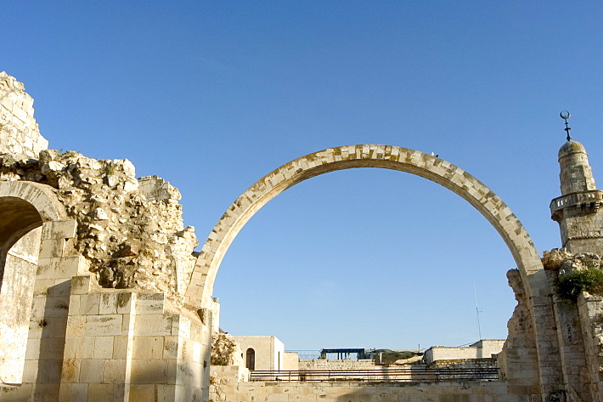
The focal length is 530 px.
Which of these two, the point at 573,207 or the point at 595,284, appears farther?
the point at 573,207

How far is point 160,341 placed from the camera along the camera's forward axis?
569 cm

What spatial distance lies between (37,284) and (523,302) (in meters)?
10.0

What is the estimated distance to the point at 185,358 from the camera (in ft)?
19.1

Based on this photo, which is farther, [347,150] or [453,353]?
[453,353]

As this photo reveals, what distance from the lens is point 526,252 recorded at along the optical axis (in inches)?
443

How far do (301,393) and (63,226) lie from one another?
795cm

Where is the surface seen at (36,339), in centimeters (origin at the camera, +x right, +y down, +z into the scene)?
(-317, 165, 602)

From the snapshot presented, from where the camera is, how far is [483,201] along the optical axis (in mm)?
11693

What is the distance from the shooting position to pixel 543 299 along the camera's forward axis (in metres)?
11.0

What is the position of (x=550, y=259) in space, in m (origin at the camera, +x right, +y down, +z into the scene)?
(5.12, 1.23, 11.26)

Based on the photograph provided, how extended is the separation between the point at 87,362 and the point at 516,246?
8.94 metres

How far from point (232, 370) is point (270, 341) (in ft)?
53.3

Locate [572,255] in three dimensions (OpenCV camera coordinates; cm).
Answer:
(555, 114, 1127)

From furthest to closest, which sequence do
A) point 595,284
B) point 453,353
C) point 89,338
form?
point 453,353, point 595,284, point 89,338

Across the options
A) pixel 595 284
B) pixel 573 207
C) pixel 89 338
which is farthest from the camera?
pixel 573 207

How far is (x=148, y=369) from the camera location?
18.4 feet

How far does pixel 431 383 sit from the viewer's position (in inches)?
472

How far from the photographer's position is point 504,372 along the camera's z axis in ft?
38.6

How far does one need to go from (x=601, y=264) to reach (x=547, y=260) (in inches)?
37.5

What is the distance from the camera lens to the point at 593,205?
15.9 meters

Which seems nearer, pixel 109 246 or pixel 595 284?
pixel 109 246

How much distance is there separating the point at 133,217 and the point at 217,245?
184 inches
